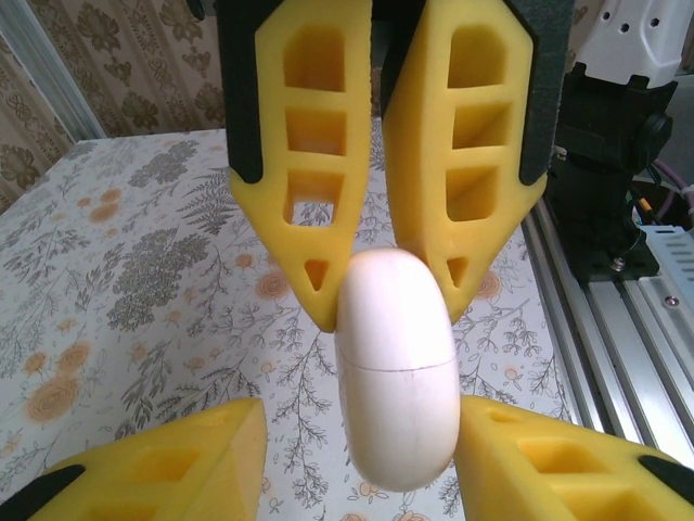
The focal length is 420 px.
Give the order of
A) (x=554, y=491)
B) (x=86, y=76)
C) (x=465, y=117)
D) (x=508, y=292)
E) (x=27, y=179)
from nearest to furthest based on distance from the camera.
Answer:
(x=554, y=491), (x=465, y=117), (x=508, y=292), (x=27, y=179), (x=86, y=76)

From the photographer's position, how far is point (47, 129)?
2.340 ft

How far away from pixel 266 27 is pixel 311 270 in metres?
0.044

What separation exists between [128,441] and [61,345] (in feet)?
1.405

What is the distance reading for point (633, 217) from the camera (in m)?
0.434

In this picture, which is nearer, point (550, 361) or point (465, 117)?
point (465, 117)

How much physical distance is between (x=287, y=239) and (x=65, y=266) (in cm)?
53.6

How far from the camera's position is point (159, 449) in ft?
0.230

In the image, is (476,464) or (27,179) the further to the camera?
(27,179)

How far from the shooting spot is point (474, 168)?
0.265 feet

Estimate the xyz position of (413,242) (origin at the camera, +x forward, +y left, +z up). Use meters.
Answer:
(0.087, -0.013, 0.004)

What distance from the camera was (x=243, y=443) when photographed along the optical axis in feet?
0.256

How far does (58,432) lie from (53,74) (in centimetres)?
62.5

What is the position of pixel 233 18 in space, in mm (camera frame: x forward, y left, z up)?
(69, 19, 40)

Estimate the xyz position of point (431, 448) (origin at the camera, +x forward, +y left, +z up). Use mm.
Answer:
(70, -13, -31)

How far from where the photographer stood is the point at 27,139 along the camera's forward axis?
2.216ft

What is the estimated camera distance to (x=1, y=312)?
0.462 meters

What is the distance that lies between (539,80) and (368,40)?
0.105 ft

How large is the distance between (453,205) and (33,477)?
397mm

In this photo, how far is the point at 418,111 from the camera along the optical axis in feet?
0.260

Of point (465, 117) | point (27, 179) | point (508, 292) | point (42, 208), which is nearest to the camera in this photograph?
point (465, 117)

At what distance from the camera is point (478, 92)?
0.076m

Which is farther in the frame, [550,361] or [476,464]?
[550,361]
